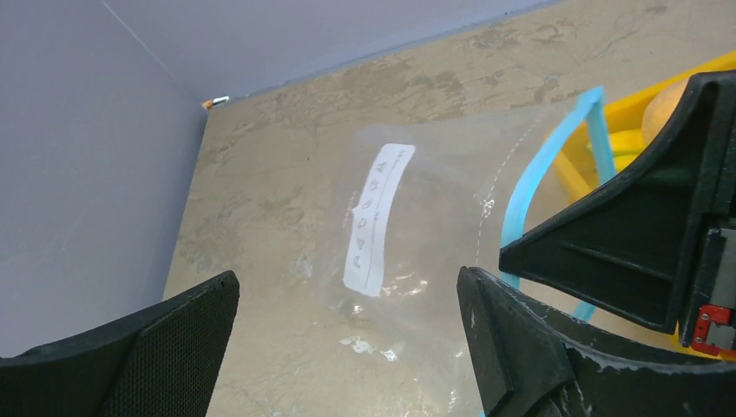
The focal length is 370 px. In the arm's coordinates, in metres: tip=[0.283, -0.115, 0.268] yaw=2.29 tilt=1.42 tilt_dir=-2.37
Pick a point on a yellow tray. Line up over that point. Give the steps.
Yellow tray: at (575, 174)
Going straight down, the gripper lands at: (448, 373)
Error right in the image ≈ 0.142 m
Error up in the image ≈ 0.152 m
Image right, in the arm's axes = (cos(yaw), sin(yaw)) = (cos(2.29), sin(2.29)) = (-0.659, 0.752)
Image up, in the arm's axes = (-sin(yaw), cos(yaw)) = (-0.752, -0.659)
Move = error right · image right + error up · image up = 0.142 · (-0.659, 0.752) + 0.152 · (-0.752, -0.659) = (-0.208, 0.007) m
Target = tip + move = (0.283, -0.115) + (-0.208, 0.007) = (0.075, -0.108) m
Distance to move = √((-0.208)² + 0.007²) = 0.208 m
Lined up already (within 0.02 m)? 0.208 ≥ 0.02, so no
